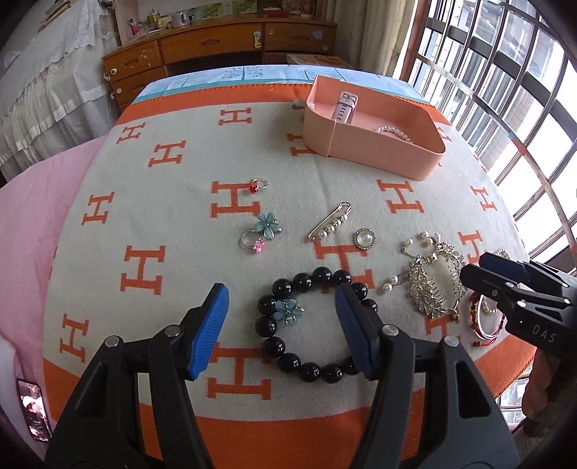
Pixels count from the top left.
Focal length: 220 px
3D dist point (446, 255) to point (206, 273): 21.7 centimetres.
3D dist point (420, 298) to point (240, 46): 114.4 centimetres.
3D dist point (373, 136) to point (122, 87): 128.9 centimetres.
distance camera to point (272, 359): 13.4 centimetres.
